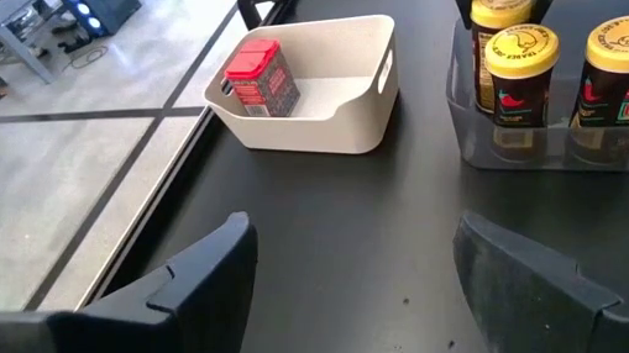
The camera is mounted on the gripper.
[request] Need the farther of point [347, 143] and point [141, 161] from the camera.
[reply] Point [141, 161]
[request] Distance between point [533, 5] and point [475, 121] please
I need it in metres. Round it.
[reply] Approximately 0.11 m
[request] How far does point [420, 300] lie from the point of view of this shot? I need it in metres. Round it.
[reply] Approximately 0.31 m
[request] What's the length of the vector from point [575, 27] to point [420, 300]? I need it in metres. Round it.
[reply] Approximately 0.28 m
